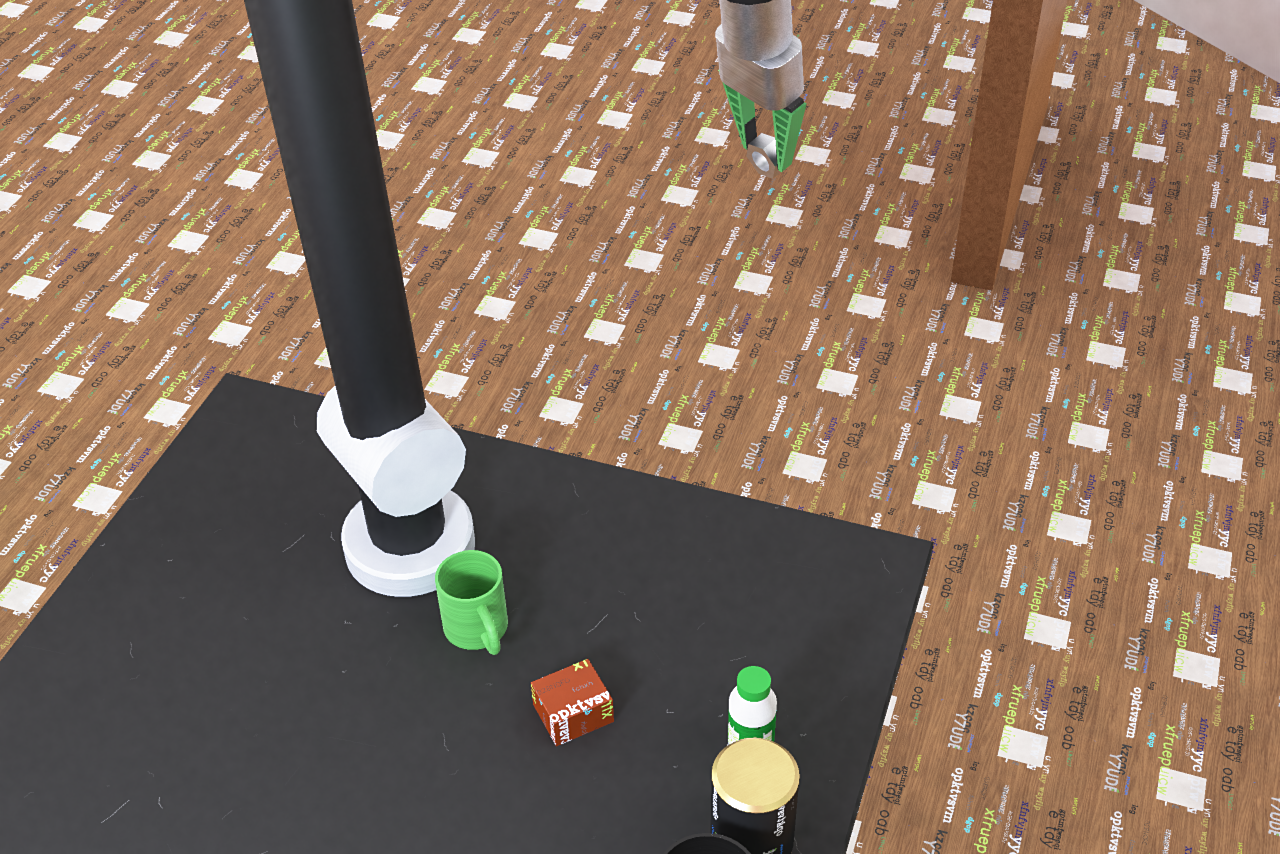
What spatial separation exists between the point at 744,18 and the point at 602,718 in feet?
2.182

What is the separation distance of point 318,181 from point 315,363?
77.42 inches

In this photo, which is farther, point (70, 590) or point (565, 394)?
point (565, 394)

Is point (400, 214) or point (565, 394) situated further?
point (400, 214)

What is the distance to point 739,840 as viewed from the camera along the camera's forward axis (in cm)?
135.1

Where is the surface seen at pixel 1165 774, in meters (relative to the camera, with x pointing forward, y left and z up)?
(2.486, -0.823, -0.545)

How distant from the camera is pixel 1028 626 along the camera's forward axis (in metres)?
2.700

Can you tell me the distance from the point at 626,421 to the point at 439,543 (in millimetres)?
1463

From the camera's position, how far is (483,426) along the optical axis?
3074 mm

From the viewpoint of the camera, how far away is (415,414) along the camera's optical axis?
1.504 m

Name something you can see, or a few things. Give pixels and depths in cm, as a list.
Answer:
- can [755,795]: 132.3 cm
- box [572,702]: 148.2 cm

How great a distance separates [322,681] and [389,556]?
0.477 ft

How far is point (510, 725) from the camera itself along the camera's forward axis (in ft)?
4.953

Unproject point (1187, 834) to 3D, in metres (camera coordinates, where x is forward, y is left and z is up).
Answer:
(2.410, -0.832, -0.619)

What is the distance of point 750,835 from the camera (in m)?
1.341

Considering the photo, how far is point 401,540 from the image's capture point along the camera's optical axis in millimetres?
1602

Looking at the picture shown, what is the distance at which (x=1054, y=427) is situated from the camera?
3.039 m
